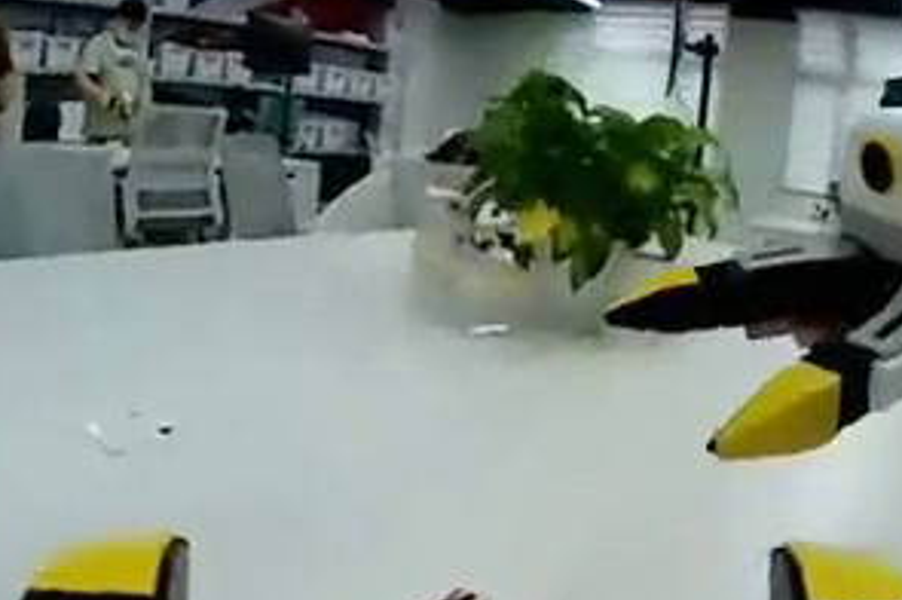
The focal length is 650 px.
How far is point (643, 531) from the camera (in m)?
0.40
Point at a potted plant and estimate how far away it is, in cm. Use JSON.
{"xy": [582, 185], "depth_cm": 77.8}
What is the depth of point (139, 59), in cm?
378.1
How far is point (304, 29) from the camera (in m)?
4.33
